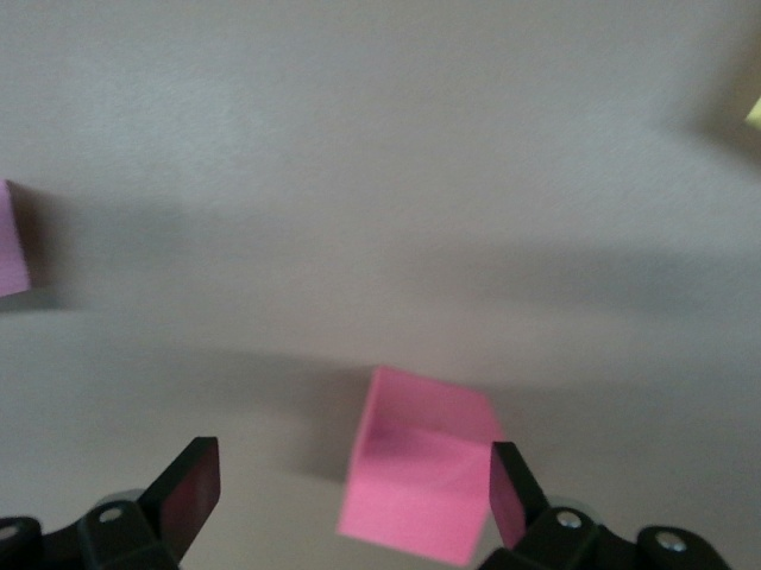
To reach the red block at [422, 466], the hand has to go right.
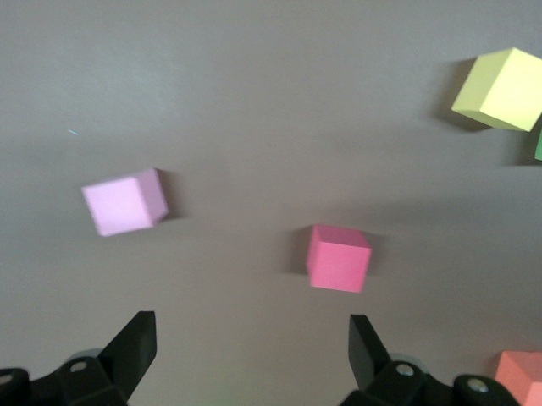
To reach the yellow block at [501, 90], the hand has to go right.
